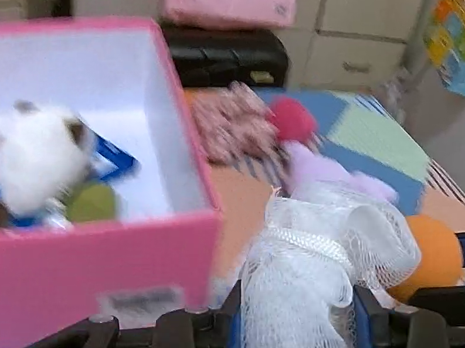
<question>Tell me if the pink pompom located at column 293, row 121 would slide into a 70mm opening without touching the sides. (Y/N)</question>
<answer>Y</answer>
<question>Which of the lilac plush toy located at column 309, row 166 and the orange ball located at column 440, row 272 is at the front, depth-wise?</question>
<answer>orange ball</answer>
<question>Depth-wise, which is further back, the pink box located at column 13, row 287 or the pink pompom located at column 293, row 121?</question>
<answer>pink pompom</answer>
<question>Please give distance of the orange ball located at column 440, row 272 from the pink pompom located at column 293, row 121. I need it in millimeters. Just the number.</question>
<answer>302</answer>
